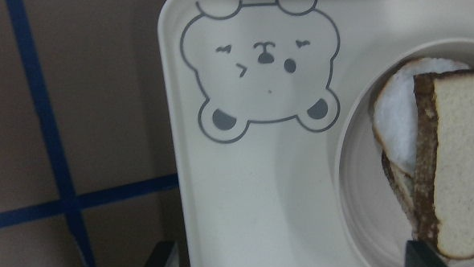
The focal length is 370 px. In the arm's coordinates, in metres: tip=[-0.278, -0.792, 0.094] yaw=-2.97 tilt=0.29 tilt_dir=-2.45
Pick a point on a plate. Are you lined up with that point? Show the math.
Plate: at (377, 226)
Going straight down, the gripper lands at: (243, 207)
Offset right in the picture ~ 0.101 m
Offset up in the picture ~ -0.022 m
Picture right, in the arm's axes = (cos(yaw), sin(yaw)) = (cos(-2.97), sin(-2.97)) = (-0.985, -0.171)
Picture up, in the arm's axes = (-sin(yaw), cos(yaw)) = (0.171, -0.985)
Move = offset right * picture right + offset up * picture up = 0.101 * (-0.985, -0.171) + (-0.022) * (0.171, -0.985) = (-0.103, 0.004) m
Goal = tip + move = (-0.278, -0.792) + (-0.103, 0.004) = (-0.381, -0.788) m
Length of the move = sqrt((-0.103)**2 + 0.004**2) = 0.103 m
Lined up (within 0.02 m)? 0.103 >= 0.02, so no
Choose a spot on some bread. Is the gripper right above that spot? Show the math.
Bread: at (463, 198)
Going straight down, the gripper lands at: (243, 207)
Offset right in the picture ~ 0.141 m
Offset up in the picture ~ 0.004 m
Picture right, in the arm's axes = (cos(yaw), sin(yaw)) = (cos(-2.97), sin(-2.97)) = (-0.985, -0.171)
Picture up, in the arm's axes = (-sin(yaw), cos(yaw)) = (0.171, -0.985)
Move = offset right * picture right + offset up * picture up = 0.141 * (-0.985, -0.171) + 0.004 * (0.171, -0.985) = (-0.138, -0.028) m
Goal = tip + move = (-0.278, -0.792) + (-0.138, -0.028) = (-0.416, -0.820) m
Length of the move = sqrt((-0.138)**2 + (-0.028)**2) = 0.141 m
Lined up (within 0.02 m)? 0.141 >= 0.02, so no
